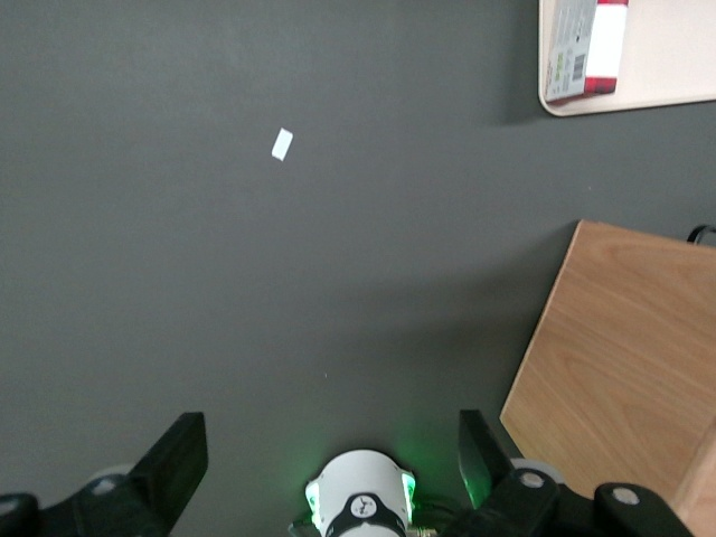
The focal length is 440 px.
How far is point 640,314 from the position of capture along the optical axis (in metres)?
0.491

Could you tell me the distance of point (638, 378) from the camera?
47.3cm

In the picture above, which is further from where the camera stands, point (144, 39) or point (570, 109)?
point (570, 109)

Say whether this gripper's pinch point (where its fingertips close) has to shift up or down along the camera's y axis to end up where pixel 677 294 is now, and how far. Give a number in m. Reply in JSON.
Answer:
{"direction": "up", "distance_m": 0.031}

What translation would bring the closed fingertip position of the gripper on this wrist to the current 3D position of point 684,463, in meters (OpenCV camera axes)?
(0.315, 0.125, 0.242)

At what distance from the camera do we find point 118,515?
0.298 ft

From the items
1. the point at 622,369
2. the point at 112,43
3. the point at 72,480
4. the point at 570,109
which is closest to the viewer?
the point at 622,369

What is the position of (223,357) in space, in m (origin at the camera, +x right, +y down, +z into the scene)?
(-0.211, 0.127, 0.664)

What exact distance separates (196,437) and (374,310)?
0.524m

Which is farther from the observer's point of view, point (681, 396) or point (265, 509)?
point (265, 509)

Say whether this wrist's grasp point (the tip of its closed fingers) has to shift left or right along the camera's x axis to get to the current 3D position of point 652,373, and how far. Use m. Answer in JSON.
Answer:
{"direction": "right", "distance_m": 0.322}

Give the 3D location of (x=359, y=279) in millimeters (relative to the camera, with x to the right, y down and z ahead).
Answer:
(-2, 7, 646)

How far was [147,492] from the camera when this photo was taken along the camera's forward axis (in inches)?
4.36

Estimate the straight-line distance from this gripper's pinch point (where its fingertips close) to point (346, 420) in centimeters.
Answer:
57.4

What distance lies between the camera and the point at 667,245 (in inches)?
18.92

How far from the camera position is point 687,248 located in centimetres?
45.6

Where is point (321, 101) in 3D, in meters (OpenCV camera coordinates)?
(-0.053, -0.231, 0.577)

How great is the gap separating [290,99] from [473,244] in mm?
329

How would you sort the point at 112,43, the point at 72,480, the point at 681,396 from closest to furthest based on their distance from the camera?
the point at 681,396, the point at 112,43, the point at 72,480

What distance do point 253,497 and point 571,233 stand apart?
67.1cm

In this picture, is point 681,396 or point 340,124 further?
point 340,124

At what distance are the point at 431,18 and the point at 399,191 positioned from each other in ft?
0.740

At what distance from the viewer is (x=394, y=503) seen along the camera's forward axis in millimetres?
662

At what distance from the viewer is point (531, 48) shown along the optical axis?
57.9 cm

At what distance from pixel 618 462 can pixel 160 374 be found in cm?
62.2

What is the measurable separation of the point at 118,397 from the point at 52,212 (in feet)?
0.956

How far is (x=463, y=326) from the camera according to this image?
677mm
